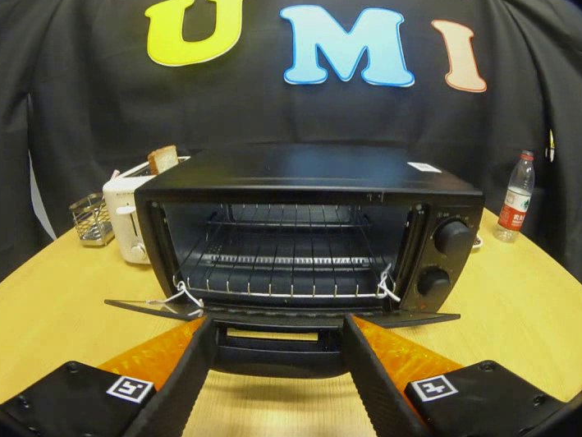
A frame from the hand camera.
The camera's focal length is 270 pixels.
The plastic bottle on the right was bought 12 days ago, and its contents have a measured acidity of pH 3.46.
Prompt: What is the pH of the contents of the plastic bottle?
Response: pH 3.46

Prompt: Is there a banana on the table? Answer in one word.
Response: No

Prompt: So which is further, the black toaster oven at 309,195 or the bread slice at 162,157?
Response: The bread slice is the more distant one.

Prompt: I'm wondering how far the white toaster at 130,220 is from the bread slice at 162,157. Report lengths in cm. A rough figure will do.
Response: Around 15 centimetres, point to point.

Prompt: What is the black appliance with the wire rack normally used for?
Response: Toasting or baking food

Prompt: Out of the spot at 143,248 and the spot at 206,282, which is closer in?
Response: Looks like the spot at 206,282.

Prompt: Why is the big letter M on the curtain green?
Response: It's light blue, not green.

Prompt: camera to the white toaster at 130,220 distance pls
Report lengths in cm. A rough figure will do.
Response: It's roughly 35 centimetres from the lens.

